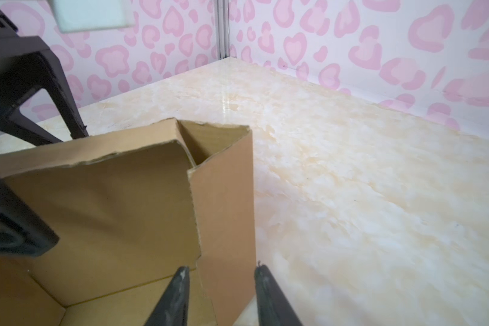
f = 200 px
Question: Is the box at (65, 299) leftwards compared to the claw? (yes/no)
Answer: Yes.

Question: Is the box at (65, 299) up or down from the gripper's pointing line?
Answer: You'd move down.

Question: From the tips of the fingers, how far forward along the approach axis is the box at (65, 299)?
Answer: 4.5 centimeters from the fingertips.

